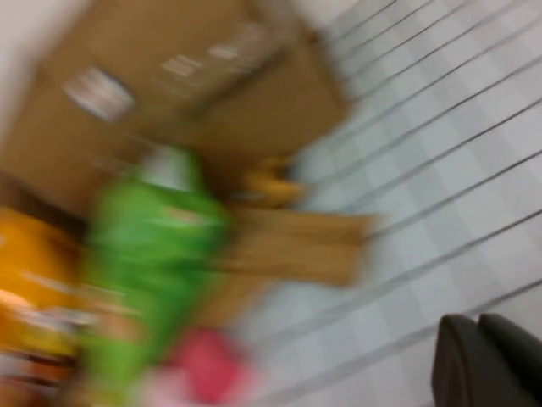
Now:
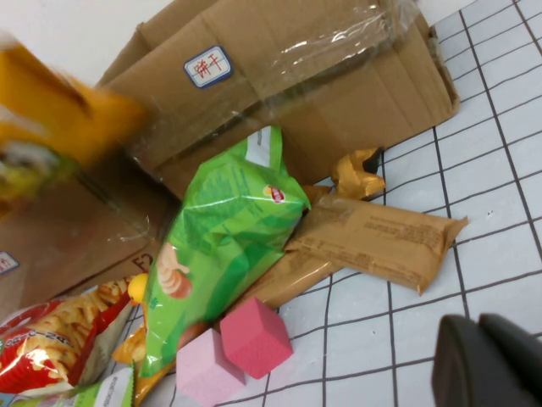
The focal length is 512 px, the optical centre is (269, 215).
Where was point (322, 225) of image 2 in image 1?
[248, 239]
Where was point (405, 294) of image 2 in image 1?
[334, 295]
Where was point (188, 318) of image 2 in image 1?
[125, 355]
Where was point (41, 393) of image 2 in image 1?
out of view
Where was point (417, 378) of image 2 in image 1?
[353, 378]
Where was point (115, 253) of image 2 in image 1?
hidden
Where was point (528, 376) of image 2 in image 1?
on the gripper
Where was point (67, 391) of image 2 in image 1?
out of view
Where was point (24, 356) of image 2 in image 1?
out of view
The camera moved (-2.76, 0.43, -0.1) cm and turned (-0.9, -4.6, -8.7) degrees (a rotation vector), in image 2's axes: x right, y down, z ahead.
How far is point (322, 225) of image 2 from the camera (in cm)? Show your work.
In image 1: (248, 239)
Lens distortion: small
Corrected for the turn = (248, 239) rotated by (0.9, 4.6, 8.7) degrees = (286, 231)
Disparity in x = 286 - 322 = -36 px
Pixels from centre = 286 - 269 = 17 px
Depth = (focal length · move right - pixels from centre · move ahead) / disparity = (512 · (-2.76) - 17 · (-0.1)) / (-36) = (-1413.12 - (-1.7)) / (-36) = -1411.42 / (-36) = 39.2 cm
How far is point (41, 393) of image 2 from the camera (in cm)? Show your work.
In image 1: out of view, so can't triangulate
Depth by eye ≈ 44.3 cm
